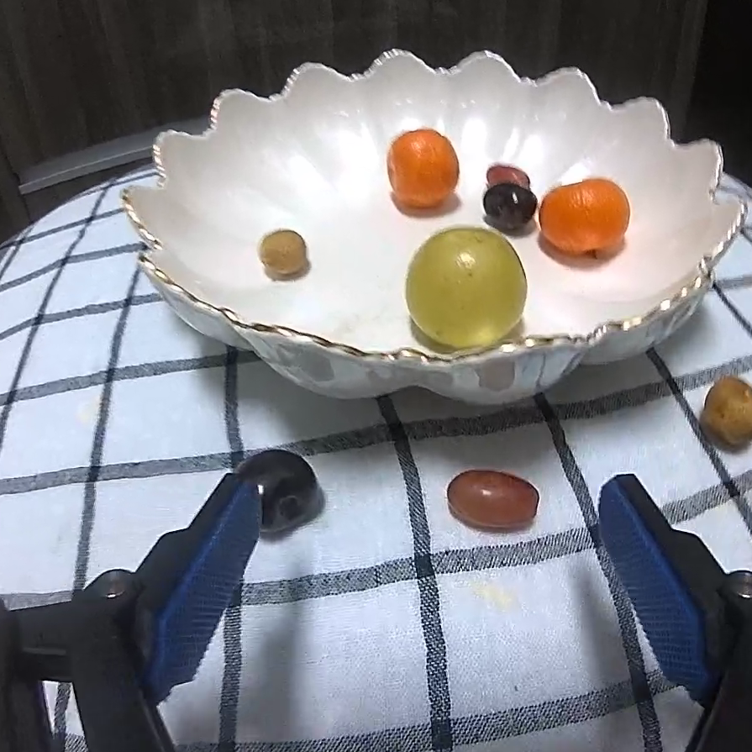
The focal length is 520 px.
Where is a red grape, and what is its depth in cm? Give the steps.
Position in the image: (491, 498)
Endpoints: (447, 501), (539, 501)
Span in the image = 539 - 447 = 92 px
Real span ≈ 3.0 cm
Depth = focal length * real span / span in the image = 520 * 3.0 / 92 = 17.0 cm
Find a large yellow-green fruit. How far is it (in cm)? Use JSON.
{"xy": [464, 286], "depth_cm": 18.5}
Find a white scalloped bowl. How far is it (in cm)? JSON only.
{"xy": [645, 141], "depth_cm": 26.2}
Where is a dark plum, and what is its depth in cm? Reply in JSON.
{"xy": [288, 489], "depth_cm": 15.2}
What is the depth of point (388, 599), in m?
0.143
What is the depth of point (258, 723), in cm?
11.2
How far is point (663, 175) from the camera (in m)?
0.247
